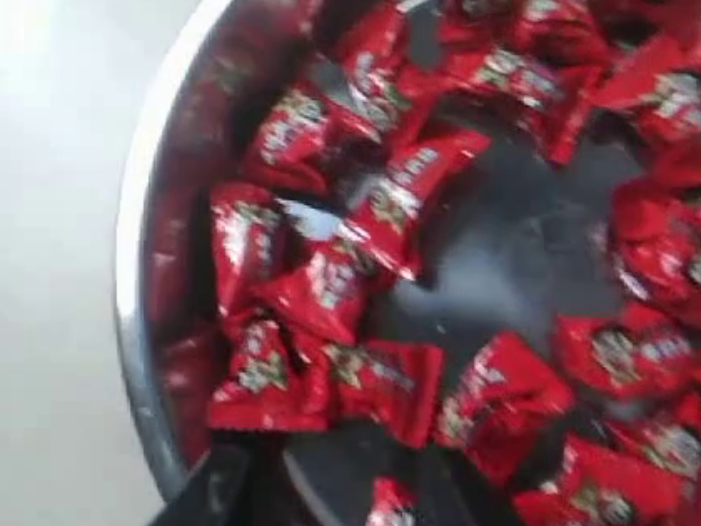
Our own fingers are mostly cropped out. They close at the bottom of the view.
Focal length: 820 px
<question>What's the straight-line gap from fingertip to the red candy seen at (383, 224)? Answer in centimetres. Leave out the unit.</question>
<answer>12.6</answer>
